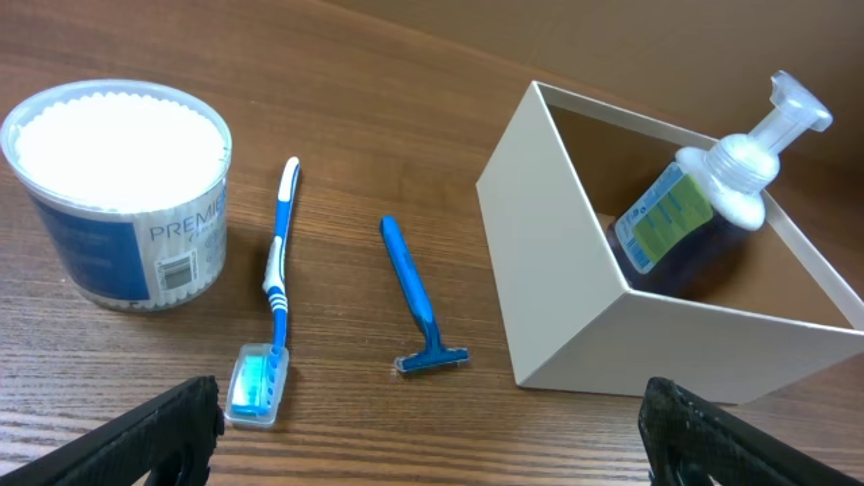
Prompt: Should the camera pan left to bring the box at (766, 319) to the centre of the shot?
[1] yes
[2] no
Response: 2

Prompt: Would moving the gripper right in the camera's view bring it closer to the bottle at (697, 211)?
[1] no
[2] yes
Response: 2

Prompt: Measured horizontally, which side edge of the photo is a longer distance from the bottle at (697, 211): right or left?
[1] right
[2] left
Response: 2

